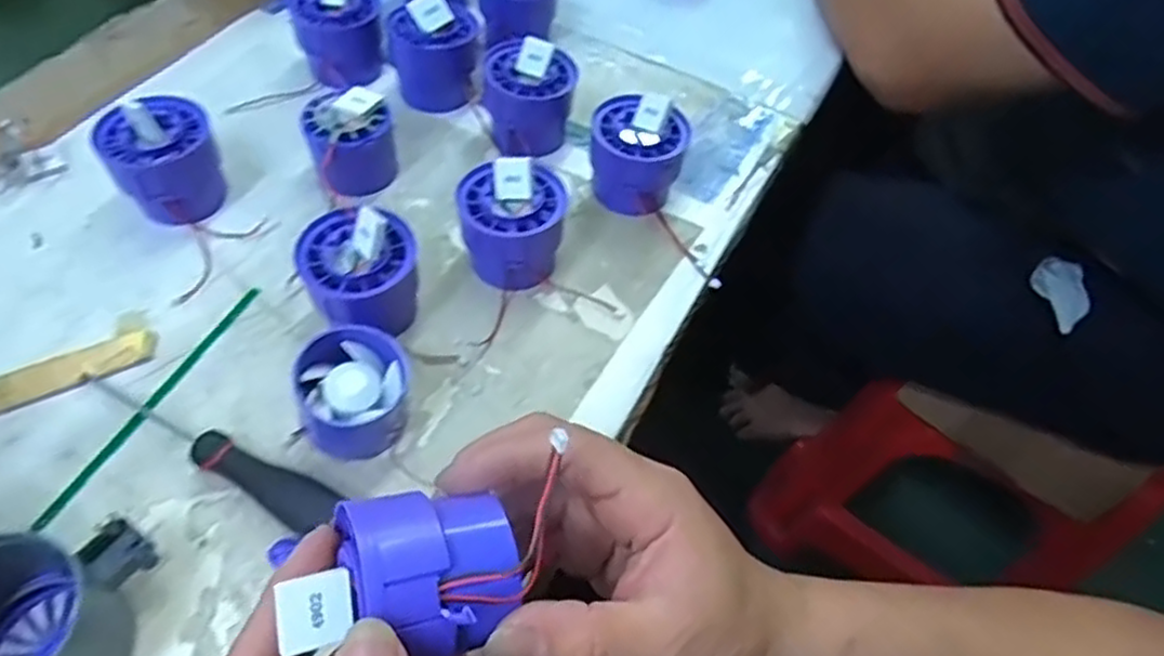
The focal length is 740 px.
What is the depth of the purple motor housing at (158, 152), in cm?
40.3
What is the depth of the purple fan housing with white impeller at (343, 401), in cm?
34.3
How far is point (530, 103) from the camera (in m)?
0.425
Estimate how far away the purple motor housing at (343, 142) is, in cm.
42.4
